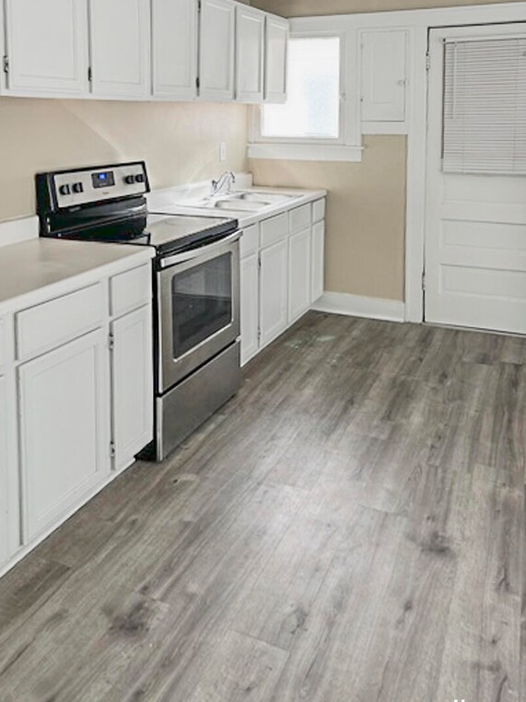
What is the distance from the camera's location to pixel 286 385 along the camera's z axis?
4.29 meters

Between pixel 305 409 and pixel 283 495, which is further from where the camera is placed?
pixel 305 409

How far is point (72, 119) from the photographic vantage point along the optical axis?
357cm

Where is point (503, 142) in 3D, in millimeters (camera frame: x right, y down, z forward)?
(1528, -1326, 5021)

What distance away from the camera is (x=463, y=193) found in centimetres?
525

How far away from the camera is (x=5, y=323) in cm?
227

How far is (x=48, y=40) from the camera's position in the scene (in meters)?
2.81

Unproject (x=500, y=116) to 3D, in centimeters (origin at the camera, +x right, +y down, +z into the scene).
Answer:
(150, -148, 500)

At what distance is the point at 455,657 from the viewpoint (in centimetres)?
214

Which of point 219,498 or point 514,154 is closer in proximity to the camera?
point 219,498

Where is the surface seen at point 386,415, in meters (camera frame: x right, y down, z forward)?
(0.61, 0.32, 3.89)

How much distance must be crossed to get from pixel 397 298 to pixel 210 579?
11.4 ft

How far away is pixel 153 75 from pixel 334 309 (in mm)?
2606

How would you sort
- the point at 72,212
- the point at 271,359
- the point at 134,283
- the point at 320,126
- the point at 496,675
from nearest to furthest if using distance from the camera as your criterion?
the point at 496,675
the point at 134,283
the point at 72,212
the point at 271,359
the point at 320,126

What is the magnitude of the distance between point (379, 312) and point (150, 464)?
2.80 meters

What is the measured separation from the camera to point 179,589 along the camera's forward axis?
2.44 metres

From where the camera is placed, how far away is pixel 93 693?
1.97m

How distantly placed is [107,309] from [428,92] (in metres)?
3.27

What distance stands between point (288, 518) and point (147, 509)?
1.74 ft

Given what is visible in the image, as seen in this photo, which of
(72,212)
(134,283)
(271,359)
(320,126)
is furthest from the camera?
(320,126)

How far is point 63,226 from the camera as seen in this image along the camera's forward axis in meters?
3.45

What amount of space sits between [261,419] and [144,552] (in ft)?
4.20
